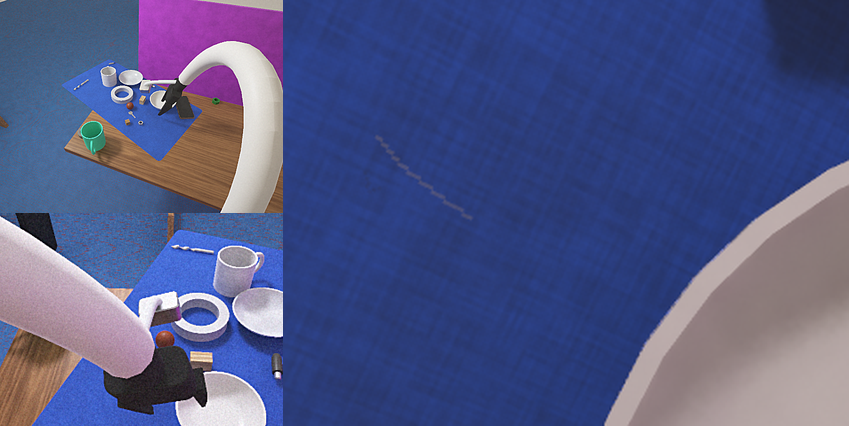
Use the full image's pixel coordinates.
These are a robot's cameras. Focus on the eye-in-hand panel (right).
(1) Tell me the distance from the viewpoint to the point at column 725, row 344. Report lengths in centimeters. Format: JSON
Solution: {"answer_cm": 15.4}
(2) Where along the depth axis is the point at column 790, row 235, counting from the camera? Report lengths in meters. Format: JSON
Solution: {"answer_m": 0.143}
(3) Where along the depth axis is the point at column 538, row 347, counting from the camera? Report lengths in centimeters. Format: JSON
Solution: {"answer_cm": 16.1}
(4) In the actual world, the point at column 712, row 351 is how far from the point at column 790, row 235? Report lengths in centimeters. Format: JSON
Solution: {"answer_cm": 2.3}
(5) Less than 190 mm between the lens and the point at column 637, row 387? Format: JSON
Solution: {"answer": true}
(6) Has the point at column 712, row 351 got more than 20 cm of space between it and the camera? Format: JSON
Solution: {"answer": false}
